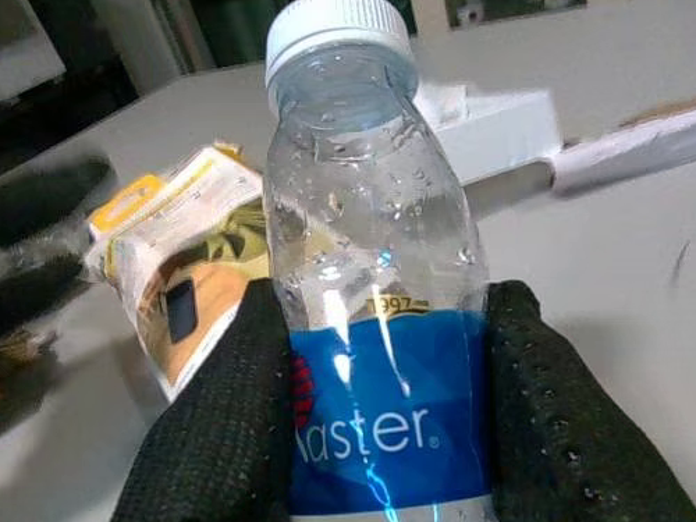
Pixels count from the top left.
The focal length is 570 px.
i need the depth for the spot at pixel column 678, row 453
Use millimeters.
It's about 153 millimetres away.
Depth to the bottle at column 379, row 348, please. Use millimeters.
About 75 millimetres.
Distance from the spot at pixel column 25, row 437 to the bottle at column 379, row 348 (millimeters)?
I get 234 millimetres.
